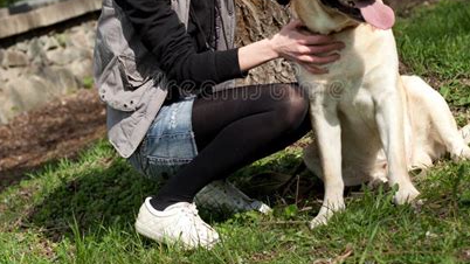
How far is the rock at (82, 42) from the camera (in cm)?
901.6
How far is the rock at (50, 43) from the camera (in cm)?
866.8
